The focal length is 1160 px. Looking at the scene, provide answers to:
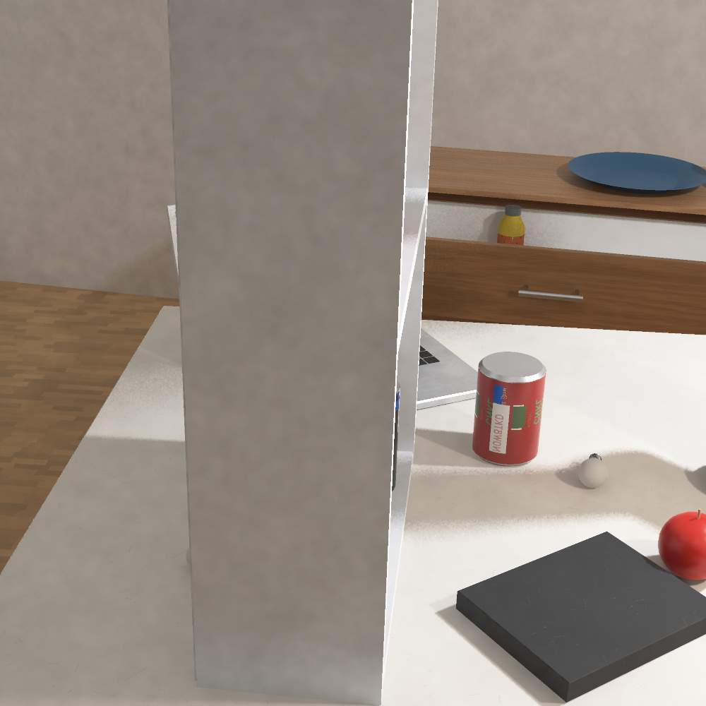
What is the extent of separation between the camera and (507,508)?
1207 millimetres

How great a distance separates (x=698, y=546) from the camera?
1.068m

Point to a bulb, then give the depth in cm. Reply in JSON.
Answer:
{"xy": [593, 471], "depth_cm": 123.1}

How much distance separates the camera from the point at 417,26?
1092 mm

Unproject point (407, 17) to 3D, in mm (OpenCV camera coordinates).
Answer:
(33, -205, 710)

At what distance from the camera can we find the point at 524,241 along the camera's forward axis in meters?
2.206

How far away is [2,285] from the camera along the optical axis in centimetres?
371.3

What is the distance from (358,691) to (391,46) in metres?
0.508

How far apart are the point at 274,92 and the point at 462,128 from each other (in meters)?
2.575

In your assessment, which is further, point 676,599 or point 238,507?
point 676,599

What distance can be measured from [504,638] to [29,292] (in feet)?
9.641

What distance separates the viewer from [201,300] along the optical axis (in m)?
0.804

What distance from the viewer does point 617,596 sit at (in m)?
1.039

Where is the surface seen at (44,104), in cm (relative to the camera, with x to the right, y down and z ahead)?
(-92.2, -74.4, 347.1)

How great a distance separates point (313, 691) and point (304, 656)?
0.035 meters

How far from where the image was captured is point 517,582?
1.055 metres

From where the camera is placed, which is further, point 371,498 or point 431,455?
point 431,455

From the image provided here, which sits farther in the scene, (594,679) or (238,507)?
(594,679)
